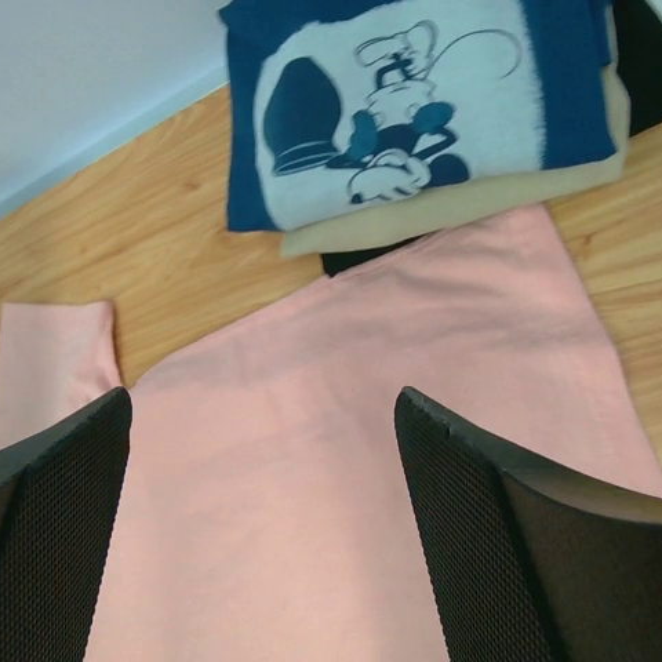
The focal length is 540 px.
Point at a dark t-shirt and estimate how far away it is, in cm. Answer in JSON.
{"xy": [364, 258], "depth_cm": 41.3}
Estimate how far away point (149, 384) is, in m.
0.51
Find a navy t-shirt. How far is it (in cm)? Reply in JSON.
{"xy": [413, 97], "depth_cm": 32.4}
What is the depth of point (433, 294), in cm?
40.5
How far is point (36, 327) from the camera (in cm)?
59.7
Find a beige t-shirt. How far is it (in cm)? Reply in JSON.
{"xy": [461, 207], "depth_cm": 34.5}
